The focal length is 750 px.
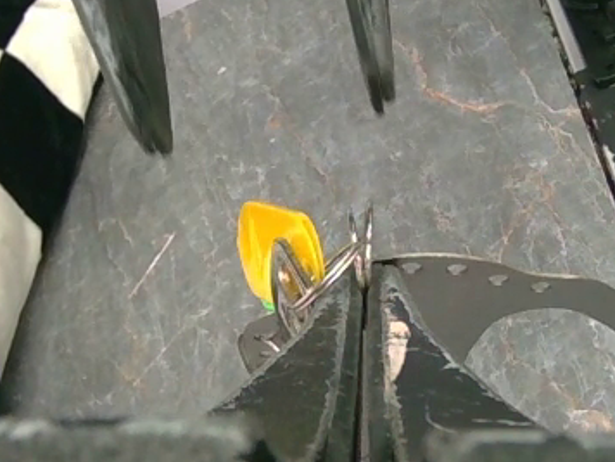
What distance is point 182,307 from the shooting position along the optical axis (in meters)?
0.64

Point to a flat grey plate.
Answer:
(526, 327)

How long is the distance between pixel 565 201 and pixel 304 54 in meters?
0.33

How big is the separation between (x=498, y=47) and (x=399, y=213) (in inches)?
6.78

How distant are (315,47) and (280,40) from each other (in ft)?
0.17

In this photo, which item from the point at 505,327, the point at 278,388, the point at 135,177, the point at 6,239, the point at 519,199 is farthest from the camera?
the point at 135,177

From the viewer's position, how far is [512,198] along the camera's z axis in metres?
0.53

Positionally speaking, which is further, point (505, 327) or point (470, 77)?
point (470, 77)

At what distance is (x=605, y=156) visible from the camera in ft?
1.67

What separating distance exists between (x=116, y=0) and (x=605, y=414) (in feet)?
1.25

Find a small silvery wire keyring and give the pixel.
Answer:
(348,256)

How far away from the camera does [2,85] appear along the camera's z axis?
2.421 ft

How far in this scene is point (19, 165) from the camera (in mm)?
724

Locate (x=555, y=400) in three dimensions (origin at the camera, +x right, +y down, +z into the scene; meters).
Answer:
(0.149, 0.101, 0.441)

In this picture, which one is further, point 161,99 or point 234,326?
point 234,326

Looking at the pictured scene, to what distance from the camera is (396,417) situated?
0.255 feet

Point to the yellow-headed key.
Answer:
(278,244)

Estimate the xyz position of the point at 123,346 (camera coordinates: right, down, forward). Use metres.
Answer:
(-0.151, 0.096, 0.645)

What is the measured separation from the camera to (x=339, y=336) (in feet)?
0.35

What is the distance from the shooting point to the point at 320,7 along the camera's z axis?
2.518 feet
